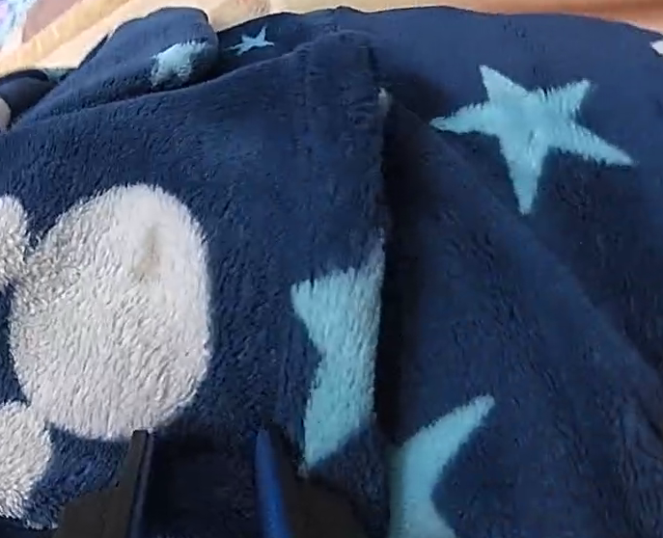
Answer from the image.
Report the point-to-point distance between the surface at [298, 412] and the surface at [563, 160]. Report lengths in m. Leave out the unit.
0.089

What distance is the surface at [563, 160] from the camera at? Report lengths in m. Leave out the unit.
0.141

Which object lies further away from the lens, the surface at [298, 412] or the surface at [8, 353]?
surface at [8, 353]

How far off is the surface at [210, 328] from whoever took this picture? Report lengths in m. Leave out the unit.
0.130

